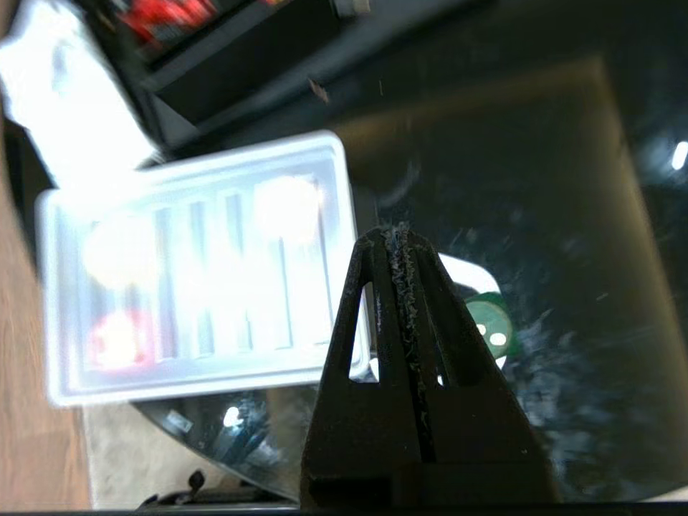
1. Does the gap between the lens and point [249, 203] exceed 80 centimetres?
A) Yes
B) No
B
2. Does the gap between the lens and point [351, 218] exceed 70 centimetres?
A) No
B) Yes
A
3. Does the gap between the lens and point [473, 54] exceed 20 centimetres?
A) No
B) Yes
B
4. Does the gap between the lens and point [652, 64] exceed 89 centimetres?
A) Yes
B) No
B
